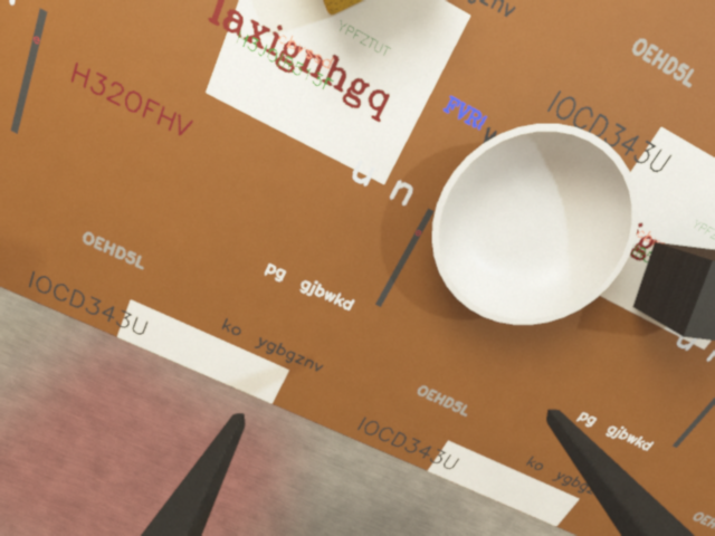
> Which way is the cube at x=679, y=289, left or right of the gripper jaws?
Pretty sure it's right.
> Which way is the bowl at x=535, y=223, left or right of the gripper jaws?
Pretty sure it's right.
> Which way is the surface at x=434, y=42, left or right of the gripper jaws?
Pretty sure it's right.
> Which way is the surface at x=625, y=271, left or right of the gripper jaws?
Pretty sure it's right.
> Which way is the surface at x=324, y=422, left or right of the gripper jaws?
Pretty sure it's left.
